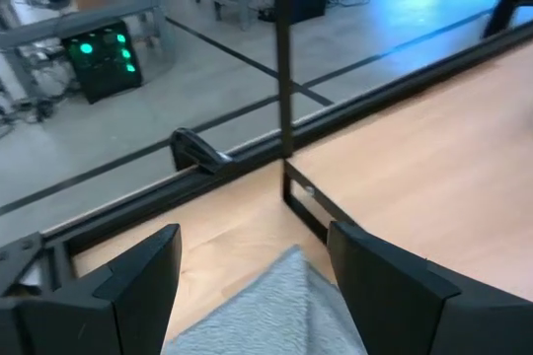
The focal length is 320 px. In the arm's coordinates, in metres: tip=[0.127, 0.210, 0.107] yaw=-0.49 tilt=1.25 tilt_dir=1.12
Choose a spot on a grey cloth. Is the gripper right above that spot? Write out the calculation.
Grey cloth: at (284, 319)
Going straight down, the gripper lands at: (260, 333)
Offset right in the picture ≈ 0.014 m
Offset up in the picture ≈ 0.016 m
Picture right, in the arm's axes = (cos(yaw), sin(yaw)) = (cos(-0.49), sin(-0.49)) = (0.882, -0.471)
Picture up, in the arm's axes = (-sin(yaw), cos(yaw)) = (0.471, 0.882)
Move = offset right × picture right + offset up × picture up = 0.014 × (0.882, -0.471) + 0.016 × (0.471, 0.882) = (0.020, 0.008) m
Goal = tip + move = (0.127, 0.210) + (0.020, 0.008) = (0.147, 0.218) m
Distance to move = √(0.020² + 0.008²) = 0.022 m
Lined up (within 0.02 m)? 0.022 ≥ 0.02, so no
